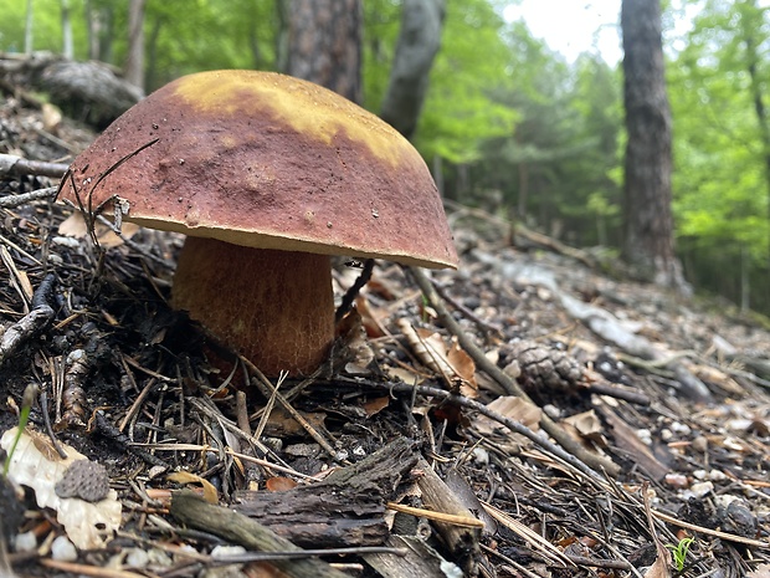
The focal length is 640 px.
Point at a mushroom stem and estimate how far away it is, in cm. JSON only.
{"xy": [260, 301], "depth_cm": 24.2}
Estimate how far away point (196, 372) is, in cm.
23.4
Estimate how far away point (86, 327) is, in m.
0.227
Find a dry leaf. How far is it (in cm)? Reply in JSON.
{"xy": [509, 412], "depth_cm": 27.6}
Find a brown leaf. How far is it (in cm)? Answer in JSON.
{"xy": [442, 358], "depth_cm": 29.4}
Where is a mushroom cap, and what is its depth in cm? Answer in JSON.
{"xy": [265, 170], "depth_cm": 19.8}
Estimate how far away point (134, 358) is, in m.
0.229
